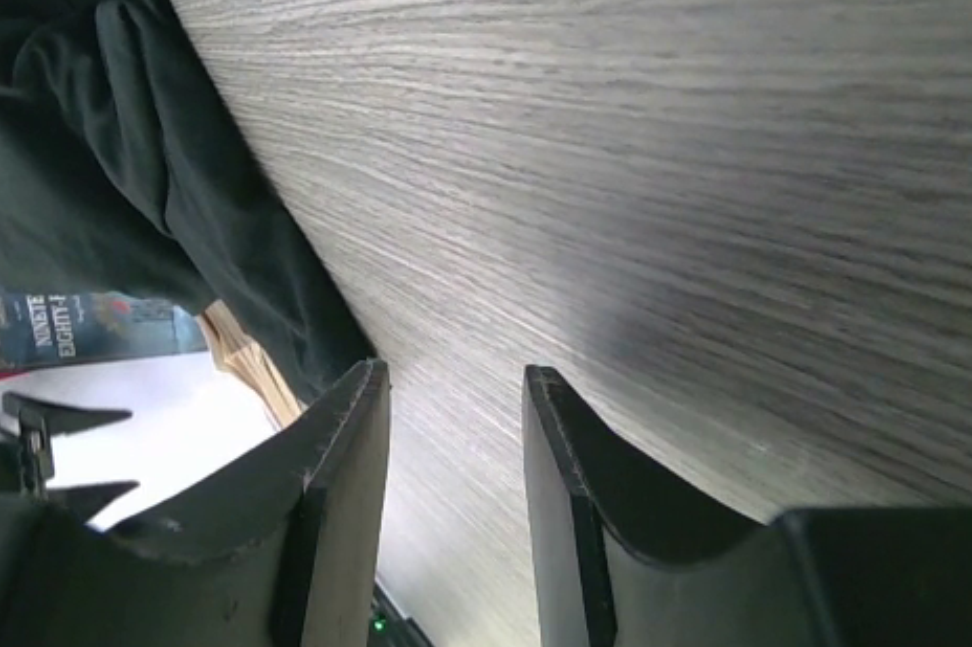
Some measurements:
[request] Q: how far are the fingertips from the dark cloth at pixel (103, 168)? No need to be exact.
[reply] 26 centimeters.
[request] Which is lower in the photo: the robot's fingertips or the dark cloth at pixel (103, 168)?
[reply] The robot's fingertips.
